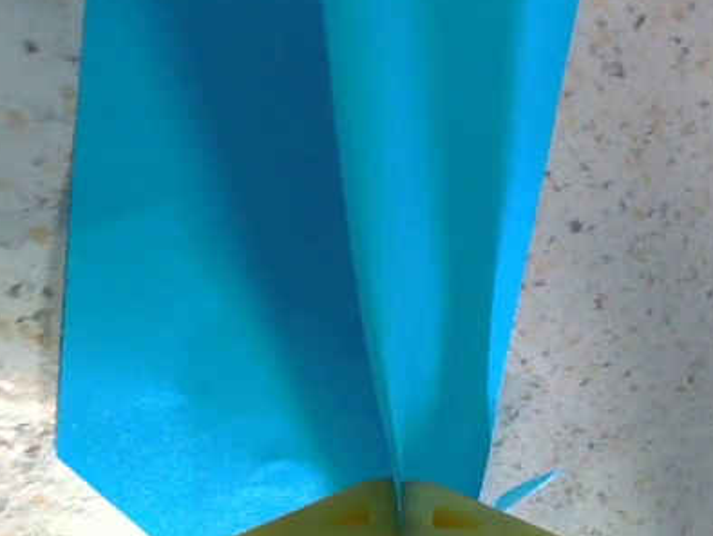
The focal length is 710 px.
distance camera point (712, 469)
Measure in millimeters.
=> approx. 228mm
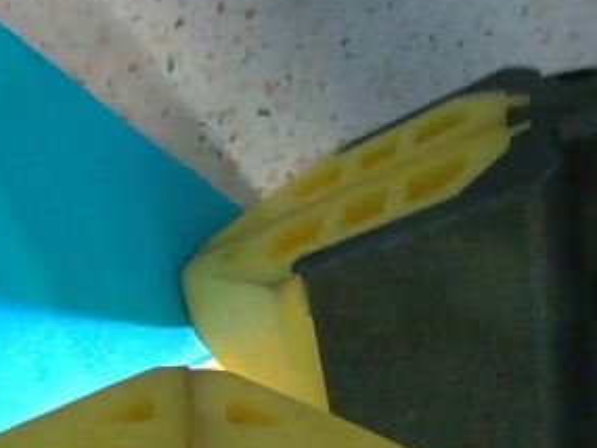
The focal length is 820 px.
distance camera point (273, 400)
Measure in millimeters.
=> approx. 85mm
